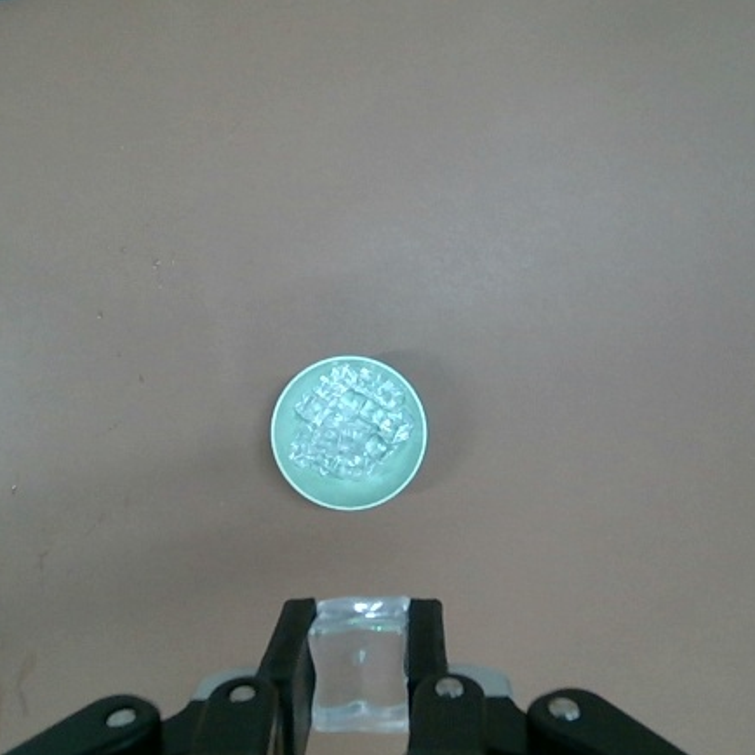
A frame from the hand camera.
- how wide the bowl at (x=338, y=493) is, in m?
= 0.134
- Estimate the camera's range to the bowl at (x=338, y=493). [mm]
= 601
